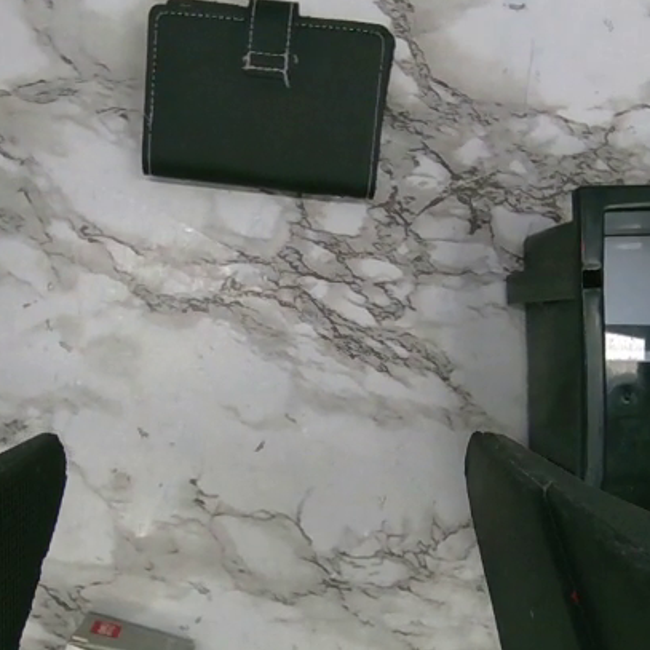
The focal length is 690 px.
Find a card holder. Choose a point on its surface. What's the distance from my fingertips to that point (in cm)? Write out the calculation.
Where the fingertips would meet: pixel (264, 448), depth ≈ 14.9 cm
Card holder: pixel (265, 77), depth ≈ 29.8 cm
Forward = object depth - fingertip depth = 29.8 - 14.9 = 14.9 cm
Right of the fingertips ≈ -0.7 cm
Down from the fingertips ≈ -14.1 cm
Total distance = √(forward² + right² + down²) = √(14.9² + (-0.7)² + (-14.1)²) = 20.5 cm
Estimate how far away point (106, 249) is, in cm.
32.2
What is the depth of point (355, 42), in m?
0.298
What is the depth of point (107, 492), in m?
0.328
